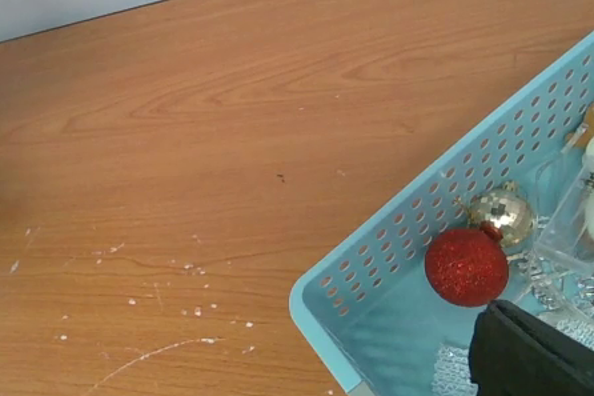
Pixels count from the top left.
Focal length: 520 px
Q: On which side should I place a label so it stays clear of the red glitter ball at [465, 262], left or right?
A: Left
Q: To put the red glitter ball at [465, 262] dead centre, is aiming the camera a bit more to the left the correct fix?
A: No
